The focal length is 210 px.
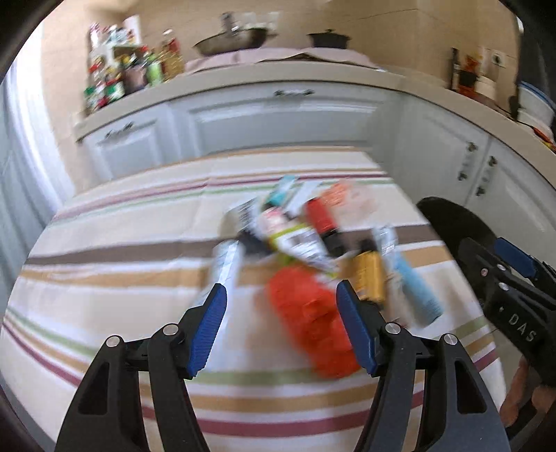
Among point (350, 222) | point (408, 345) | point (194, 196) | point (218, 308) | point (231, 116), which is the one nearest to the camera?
point (408, 345)

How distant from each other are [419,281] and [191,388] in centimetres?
20.9

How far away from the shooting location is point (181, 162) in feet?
1.26

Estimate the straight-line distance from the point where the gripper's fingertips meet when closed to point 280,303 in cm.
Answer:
1.7

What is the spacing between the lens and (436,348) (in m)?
0.06

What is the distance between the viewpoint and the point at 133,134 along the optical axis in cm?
53.3

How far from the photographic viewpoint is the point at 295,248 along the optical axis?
6.88 inches

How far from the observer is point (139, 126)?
1.714ft

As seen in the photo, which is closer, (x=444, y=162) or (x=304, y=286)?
(x=304, y=286)

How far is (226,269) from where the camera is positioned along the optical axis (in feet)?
0.53

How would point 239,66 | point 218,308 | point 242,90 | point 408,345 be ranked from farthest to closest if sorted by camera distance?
point 242,90 → point 239,66 → point 218,308 → point 408,345

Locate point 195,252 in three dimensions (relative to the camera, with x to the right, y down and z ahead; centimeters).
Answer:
(-9.1, 2.0, 21.4)

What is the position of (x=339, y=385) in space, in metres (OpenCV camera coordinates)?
(0.041, 0.108, 0.119)

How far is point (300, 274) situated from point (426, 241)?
164mm

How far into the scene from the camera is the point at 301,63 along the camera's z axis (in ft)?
1.56

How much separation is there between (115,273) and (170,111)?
56.1 cm

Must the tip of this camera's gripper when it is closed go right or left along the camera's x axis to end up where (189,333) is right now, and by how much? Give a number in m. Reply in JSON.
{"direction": "left", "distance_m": 0.037}

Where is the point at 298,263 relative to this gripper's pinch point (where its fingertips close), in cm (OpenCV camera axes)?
(1.5, -0.9, 4.6)

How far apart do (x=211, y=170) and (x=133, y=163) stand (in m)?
0.50

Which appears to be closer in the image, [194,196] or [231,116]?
[194,196]

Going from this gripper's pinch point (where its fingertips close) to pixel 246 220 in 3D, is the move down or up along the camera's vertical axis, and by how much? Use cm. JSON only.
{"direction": "up", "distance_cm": 4.6}

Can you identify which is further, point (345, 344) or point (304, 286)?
point (304, 286)

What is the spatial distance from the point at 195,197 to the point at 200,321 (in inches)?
9.58

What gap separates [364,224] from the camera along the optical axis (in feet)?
0.77

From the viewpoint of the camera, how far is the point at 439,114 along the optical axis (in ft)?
1.44

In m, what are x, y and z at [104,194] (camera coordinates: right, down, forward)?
(-0.372, -0.081, 0.331)

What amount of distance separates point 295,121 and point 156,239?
1.907 ft
